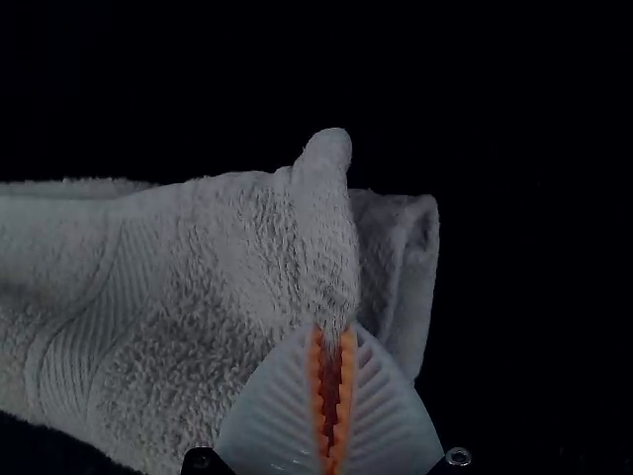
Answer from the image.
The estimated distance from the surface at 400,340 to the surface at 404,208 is 0.035m.
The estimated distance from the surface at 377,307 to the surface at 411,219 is 0.025m.
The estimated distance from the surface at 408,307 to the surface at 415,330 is 0.006m.
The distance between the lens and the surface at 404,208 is 0.144m.
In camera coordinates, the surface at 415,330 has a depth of 0.140m.
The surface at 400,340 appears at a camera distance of 0.140m.
